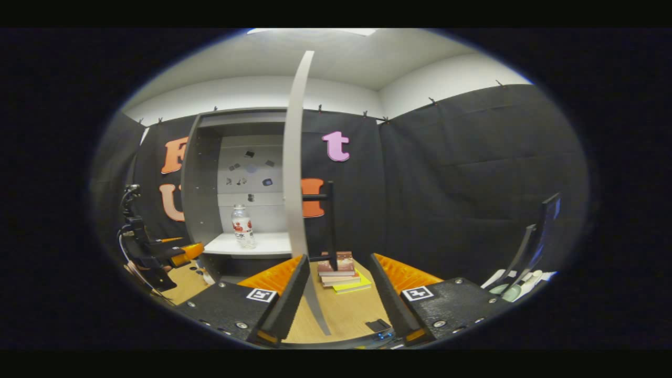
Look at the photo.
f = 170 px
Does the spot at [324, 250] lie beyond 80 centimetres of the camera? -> Yes.
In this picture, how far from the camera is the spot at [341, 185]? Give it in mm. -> Roughly 1112 millimetres.
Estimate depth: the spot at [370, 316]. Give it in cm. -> Roughly 37.8 centimetres.
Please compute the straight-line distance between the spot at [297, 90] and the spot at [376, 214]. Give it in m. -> Roughly 1.114 metres.
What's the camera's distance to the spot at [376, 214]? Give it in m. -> Roughly 1.165 metres.
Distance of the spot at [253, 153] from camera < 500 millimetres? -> No.
